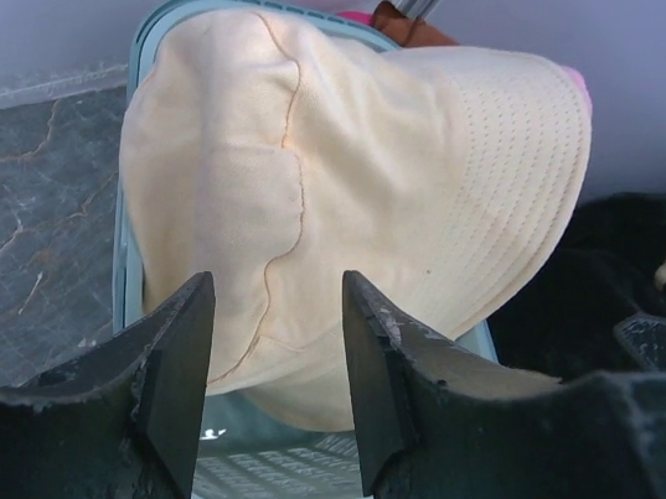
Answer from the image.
Quick check: is the brown cloth at (407, 31) to the left of the end effector?
No.
The teal perforated plastic basket at (264, 467) stays put; if you carried the brown cloth at (407, 31) there, would you move it right or left across the image?
Left.
Would the fingertips end up beyond the brown cloth at (407, 31) if the gripper moved forward exactly 26 cm?
No.
Which way does the teal perforated plastic basket at (264, 467) need to move relative to the camera to reach the brown cloth at (407, 31), farther or closer?
Farther.
is the teal perforated plastic basket at (264, 467) down or up from the brown cloth at (407, 31) in the photo? one word answer
Down.
